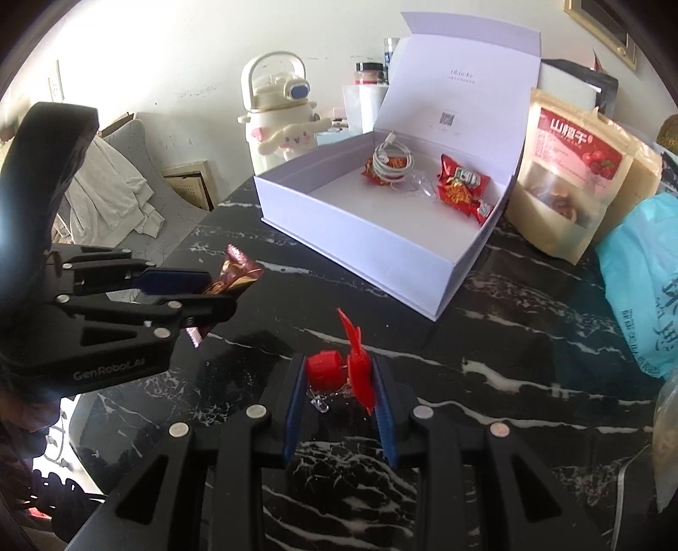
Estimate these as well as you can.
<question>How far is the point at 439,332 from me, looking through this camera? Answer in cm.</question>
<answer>Approximately 18.3 cm.</answer>
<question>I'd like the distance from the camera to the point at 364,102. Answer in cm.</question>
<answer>I'd say 35.3 cm.</answer>
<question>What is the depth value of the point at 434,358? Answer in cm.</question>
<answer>Maybe 17.0 cm.</answer>
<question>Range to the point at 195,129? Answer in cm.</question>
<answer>Approximately 64.4 cm.</answer>
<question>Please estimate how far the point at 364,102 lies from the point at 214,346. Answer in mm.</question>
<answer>They're about 426 mm apart.</answer>
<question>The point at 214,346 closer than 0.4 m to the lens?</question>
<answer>Yes</answer>
